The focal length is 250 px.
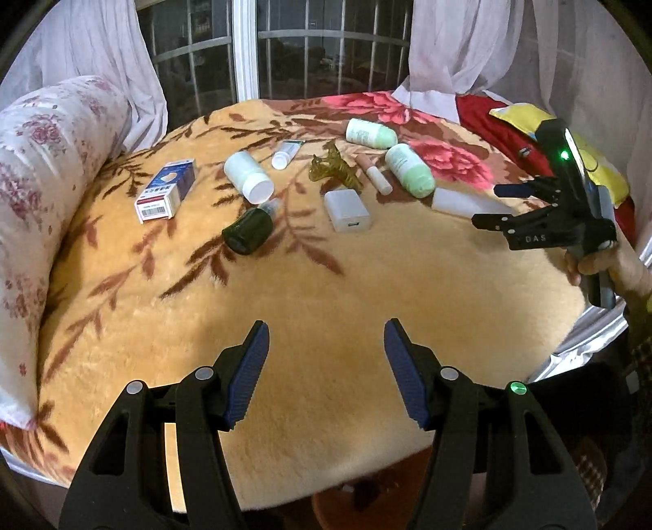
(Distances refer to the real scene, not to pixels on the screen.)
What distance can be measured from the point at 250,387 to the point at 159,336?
0.394 feet

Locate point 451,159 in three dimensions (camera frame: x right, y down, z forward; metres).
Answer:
(0.234, -0.202, 0.405)

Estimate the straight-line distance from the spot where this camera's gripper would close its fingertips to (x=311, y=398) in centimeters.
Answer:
4.5

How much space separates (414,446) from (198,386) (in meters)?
0.129

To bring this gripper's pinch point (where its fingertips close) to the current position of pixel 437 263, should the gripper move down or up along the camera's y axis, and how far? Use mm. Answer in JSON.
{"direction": "up", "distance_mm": 37}

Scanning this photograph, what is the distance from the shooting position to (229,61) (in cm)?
48.3

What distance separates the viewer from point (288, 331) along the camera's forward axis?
166mm

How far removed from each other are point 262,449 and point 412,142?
0.516 m

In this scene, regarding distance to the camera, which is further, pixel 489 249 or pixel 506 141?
pixel 506 141

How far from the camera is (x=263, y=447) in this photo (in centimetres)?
11.3

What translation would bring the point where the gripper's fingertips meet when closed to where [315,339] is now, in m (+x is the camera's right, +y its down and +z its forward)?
(-0.008, 0.014, 0.031)

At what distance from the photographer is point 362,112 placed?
0.520 meters

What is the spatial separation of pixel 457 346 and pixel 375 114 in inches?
21.76

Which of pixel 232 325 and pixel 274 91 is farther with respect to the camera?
pixel 274 91

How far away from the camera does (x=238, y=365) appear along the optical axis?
0.081m

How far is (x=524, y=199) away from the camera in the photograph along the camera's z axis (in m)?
0.336

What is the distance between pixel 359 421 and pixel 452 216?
0.271 metres

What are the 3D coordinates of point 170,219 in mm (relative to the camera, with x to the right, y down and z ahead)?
(-189, -55, 255)

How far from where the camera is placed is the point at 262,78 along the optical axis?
560mm

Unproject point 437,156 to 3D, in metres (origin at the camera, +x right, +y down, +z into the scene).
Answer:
(0.204, -0.203, 0.405)

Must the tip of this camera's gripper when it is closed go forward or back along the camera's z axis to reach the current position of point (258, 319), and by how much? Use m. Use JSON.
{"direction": "forward", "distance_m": 0.042}

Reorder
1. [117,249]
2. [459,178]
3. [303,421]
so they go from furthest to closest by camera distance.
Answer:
[459,178]
[117,249]
[303,421]

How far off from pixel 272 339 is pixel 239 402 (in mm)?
90

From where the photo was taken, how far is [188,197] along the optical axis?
28.4 centimetres

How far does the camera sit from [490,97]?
516 millimetres

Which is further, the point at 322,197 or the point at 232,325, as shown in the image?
the point at 322,197

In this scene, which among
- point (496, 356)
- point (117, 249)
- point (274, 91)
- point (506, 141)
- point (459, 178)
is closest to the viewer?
point (496, 356)
